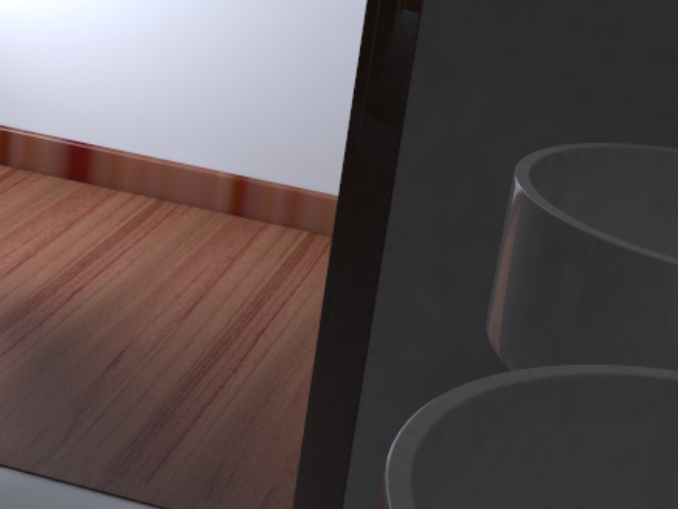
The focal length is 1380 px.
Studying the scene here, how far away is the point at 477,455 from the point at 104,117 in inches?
116

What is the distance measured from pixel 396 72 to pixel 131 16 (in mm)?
1902

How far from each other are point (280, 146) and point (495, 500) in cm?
274

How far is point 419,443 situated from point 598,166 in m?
0.77

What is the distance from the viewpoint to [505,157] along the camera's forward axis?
1867 mm

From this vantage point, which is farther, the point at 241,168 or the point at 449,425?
the point at 241,168

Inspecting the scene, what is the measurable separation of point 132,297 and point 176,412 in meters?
0.54

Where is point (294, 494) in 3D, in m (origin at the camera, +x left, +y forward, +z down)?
(0.08, 2.41, 0.41)

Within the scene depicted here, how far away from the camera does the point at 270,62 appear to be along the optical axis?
3565mm

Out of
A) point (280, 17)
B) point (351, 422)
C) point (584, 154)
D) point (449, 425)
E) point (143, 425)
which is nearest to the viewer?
point (449, 425)

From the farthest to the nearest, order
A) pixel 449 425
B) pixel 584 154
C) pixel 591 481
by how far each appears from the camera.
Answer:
pixel 584 154 → pixel 591 481 → pixel 449 425

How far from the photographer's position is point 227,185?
368 centimetres

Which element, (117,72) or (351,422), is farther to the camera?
(117,72)

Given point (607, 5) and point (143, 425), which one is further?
point (143, 425)

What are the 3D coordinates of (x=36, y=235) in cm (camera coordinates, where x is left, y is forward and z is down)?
(74, 337, -5)

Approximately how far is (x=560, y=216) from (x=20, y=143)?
2.77 metres

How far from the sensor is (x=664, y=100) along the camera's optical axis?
1.79m

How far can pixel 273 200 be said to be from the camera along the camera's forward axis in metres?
3.66

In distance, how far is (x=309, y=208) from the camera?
3642 millimetres

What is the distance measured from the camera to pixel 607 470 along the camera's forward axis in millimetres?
968

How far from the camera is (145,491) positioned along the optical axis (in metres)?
2.35

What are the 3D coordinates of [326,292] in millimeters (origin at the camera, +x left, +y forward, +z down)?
(19, 2073, 56)

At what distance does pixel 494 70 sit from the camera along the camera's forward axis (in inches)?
72.1
